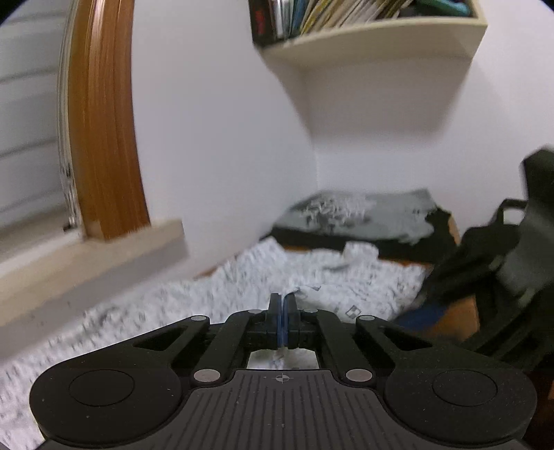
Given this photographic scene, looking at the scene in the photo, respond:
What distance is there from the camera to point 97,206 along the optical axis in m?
0.28

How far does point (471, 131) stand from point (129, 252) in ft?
2.70

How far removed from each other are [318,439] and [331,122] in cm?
80.8

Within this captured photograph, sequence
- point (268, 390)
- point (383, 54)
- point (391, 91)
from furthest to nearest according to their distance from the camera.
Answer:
1. point (391, 91)
2. point (383, 54)
3. point (268, 390)

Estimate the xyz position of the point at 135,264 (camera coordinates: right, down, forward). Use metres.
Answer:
(-0.216, 0.039, 0.334)

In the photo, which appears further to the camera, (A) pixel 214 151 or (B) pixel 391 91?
(B) pixel 391 91

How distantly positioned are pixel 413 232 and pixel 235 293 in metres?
0.32

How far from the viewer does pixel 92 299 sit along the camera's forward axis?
27.3cm

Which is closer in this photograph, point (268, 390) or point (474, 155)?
point (268, 390)

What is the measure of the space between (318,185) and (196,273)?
1.710 feet

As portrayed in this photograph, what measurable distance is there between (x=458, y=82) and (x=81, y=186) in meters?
0.88

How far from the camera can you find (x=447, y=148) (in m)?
0.60

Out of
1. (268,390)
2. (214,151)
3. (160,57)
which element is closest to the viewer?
(268,390)

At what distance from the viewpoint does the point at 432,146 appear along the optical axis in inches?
24.28

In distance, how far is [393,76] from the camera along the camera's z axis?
59.3 centimetres

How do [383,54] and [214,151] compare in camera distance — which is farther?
[383,54]

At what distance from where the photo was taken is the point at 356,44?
49.3 centimetres

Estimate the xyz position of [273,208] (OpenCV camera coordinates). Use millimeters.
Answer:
(-27, -69, 619)

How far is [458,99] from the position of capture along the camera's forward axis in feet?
1.73

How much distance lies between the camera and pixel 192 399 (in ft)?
0.17

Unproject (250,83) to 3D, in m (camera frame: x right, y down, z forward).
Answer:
(-0.077, -0.347, 0.510)

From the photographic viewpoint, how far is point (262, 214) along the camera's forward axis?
587 mm

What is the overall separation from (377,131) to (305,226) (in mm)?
383
